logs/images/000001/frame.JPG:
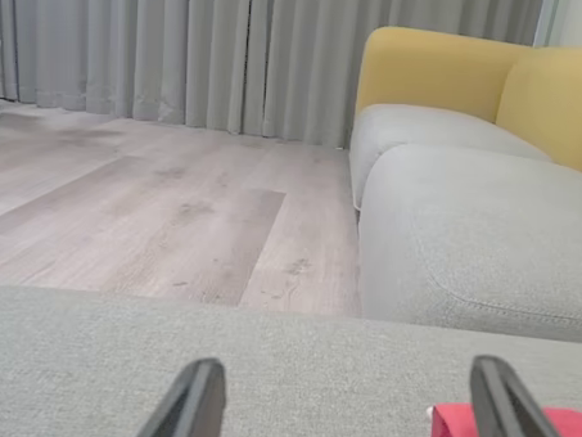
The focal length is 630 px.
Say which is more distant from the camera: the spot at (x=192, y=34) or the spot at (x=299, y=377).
the spot at (x=192, y=34)
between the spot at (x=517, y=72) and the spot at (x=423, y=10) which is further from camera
the spot at (x=423, y=10)
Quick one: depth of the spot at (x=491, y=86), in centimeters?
~275 centimetres
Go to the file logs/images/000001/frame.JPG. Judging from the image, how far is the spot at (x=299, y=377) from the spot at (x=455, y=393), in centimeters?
~9 centimetres
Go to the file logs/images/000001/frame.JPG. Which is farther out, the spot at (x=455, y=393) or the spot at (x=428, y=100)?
the spot at (x=428, y=100)
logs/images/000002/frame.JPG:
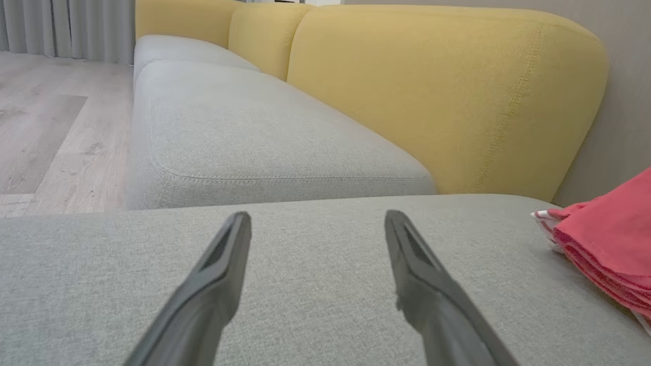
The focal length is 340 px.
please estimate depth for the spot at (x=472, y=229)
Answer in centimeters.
~38 centimetres
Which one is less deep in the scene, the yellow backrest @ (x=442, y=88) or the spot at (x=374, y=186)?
the spot at (x=374, y=186)
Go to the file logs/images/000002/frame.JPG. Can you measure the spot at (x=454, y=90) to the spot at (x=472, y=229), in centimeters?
~45 centimetres
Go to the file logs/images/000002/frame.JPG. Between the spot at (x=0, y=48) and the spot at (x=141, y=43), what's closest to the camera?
the spot at (x=141, y=43)
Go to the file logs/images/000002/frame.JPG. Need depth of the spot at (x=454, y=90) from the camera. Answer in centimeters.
~74 centimetres
